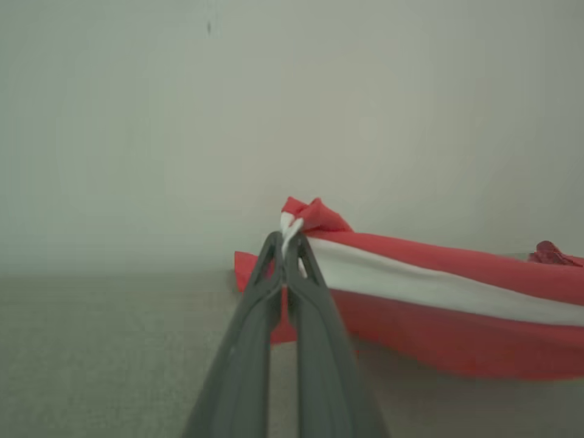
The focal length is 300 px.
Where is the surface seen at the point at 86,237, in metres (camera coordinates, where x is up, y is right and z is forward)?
(-0.027, -0.305, 0.428)

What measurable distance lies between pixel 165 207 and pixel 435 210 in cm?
52.9

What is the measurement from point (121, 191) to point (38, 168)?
0.10 meters

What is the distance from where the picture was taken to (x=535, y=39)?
20.96 inches

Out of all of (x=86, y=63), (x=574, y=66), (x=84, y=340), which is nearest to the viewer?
(x=84, y=340)

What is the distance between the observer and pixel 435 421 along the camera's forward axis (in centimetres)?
21.0

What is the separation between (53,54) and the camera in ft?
1.11

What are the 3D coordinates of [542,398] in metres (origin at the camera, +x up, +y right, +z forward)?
(-0.154, 0.216, 0.245)

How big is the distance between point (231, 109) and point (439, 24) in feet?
1.14

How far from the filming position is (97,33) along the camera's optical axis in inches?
13.63

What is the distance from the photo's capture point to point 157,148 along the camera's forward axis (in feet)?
1.37

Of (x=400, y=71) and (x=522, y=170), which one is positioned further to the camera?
(x=522, y=170)

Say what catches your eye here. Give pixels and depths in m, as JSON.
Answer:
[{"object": "pale plain wall", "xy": [135, 121], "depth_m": 0.395}]

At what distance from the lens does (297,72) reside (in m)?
0.44

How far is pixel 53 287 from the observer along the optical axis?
0.27 metres

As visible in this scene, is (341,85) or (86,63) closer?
(86,63)

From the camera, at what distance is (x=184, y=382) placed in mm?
201

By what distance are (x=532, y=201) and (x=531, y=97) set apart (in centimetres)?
24.4
